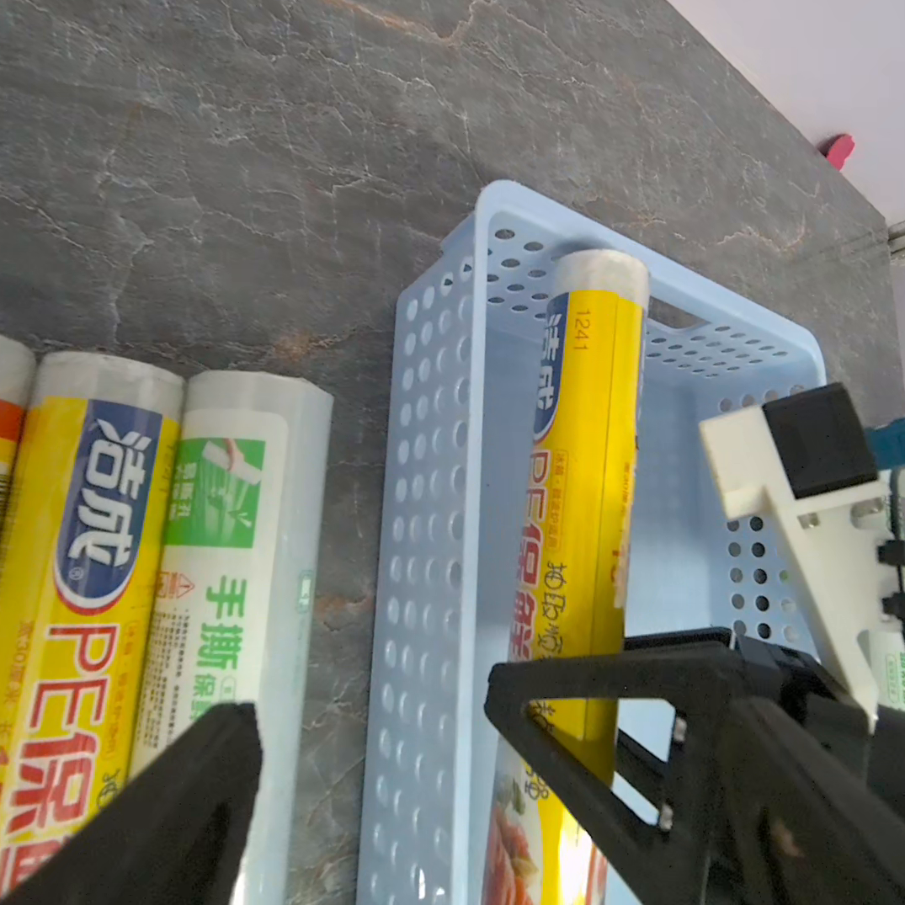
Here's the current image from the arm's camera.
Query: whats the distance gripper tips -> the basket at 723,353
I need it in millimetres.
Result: It measures 283 millimetres.
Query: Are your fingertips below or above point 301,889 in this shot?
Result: The fingertips appear above point 301,889 in the shot.
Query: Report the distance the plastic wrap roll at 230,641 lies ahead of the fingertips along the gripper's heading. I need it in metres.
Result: Approximately 0.056 metres.
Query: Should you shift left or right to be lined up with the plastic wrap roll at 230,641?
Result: I'd say left.
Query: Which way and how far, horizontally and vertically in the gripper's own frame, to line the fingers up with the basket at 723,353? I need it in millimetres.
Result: Go 141 millimetres right and 32 millimetres down.
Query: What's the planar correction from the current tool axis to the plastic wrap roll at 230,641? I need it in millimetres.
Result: You'd move 72 millimetres left and 42 millimetres down.
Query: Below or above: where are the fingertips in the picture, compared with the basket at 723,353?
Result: The fingertips appear below the basket at 723,353 in the picture.
